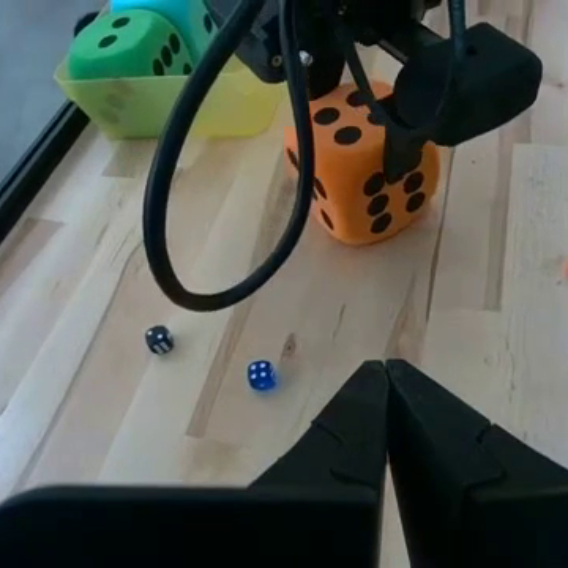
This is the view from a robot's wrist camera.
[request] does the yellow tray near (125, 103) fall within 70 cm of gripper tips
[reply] Yes
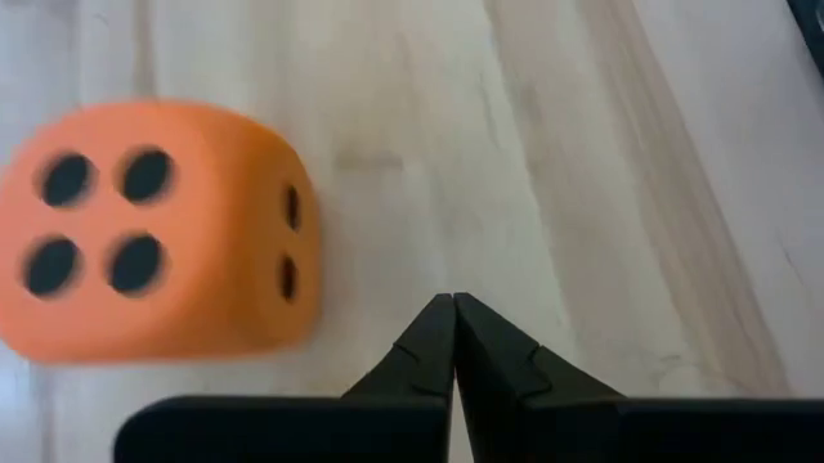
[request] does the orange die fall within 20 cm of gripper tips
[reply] Yes
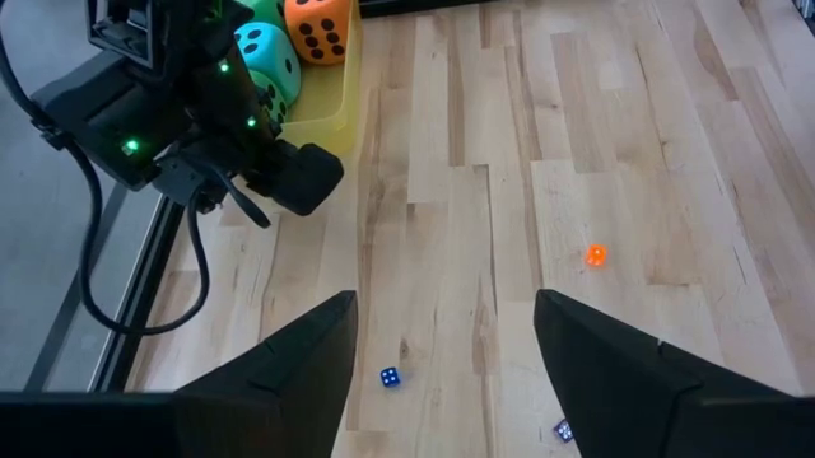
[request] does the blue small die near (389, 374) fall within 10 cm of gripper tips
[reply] No
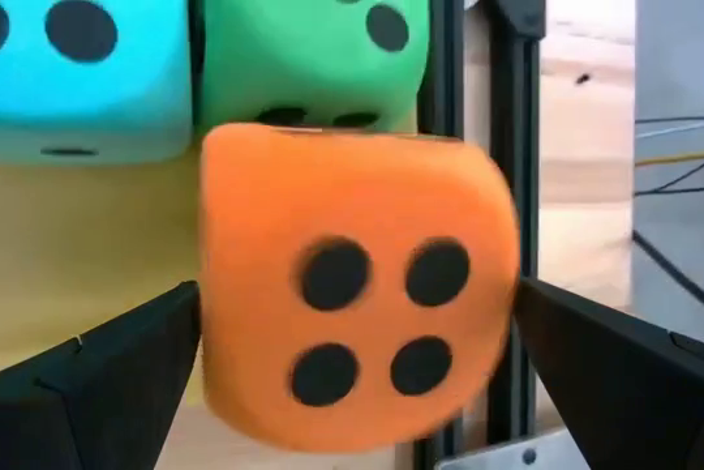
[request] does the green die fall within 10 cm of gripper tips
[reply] Yes
